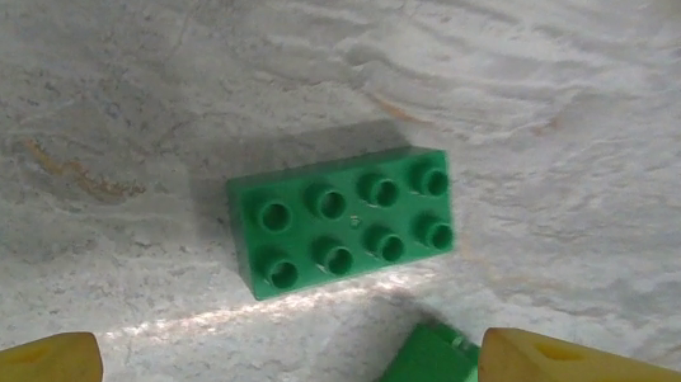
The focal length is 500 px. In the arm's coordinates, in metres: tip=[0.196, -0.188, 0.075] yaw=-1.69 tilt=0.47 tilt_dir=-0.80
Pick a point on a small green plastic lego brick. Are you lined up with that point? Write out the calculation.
Small green plastic lego brick: at (329, 221)
Spot straight below the gripper: (228, 272)
Offset right in the picture ≈ 0.024 m
Offset up in the picture ≈ 0.018 m
Picture right, in the arm's axes = (cos(yaw), sin(yaw)) = (cos(-1.69), sin(-1.69)) = (-0.119, -0.993)
Picture up, in the arm's axes = (-sin(yaw), cos(yaw)) = (0.993, -0.119)
Move = offset right × picture right + offset up × picture up = 0.024 × (-0.119, -0.993) + 0.018 × (0.993, -0.119) = (0.015, -0.026) m
Goal = tip + move = (0.196, -0.188) + (0.015, -0.026) = (0.211, -0.214) m
Length of the move = √(0.015² + (-0.026)²) = 0.030 m
Lined up (within 0.02 m)? 0.030 ≥ 0.02, so no
